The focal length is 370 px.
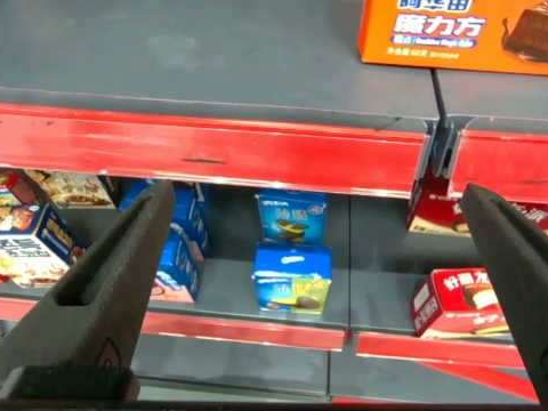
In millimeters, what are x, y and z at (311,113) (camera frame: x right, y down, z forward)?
(21, -51, 207)

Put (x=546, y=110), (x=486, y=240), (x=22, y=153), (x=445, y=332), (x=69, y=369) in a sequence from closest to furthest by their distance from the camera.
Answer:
(x=69, y=369) → (x=486, y=240) → (x=546, y=110) → (x=22, y=153) → (x=445, y=332)

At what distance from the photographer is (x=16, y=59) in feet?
0.81

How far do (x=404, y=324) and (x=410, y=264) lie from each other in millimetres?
101

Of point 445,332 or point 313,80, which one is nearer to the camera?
point 313,80

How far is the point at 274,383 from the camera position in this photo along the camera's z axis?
772mm

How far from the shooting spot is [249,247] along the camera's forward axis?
0.63 meters

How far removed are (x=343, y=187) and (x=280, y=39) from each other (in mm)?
109

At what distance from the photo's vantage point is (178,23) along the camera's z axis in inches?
10.40

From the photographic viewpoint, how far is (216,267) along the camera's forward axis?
2.008 feet

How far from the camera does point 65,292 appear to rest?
0.269 ft

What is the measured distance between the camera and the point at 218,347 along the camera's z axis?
82.5 cm

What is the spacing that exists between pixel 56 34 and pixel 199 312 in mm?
421

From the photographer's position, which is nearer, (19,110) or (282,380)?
(19,110)

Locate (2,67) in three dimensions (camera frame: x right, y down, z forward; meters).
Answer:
(-0.169, -0.086, 0.241)

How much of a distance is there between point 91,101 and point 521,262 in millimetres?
227

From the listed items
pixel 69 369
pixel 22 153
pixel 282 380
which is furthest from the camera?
pixel 282 380

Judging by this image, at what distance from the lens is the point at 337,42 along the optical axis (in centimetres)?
24.3

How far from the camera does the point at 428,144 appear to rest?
0.20 meters

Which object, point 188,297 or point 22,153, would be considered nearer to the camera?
point 22,153

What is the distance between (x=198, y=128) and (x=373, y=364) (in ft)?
2.24

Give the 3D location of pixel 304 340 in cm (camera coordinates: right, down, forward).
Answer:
(4.7, 21.1, 57.9)
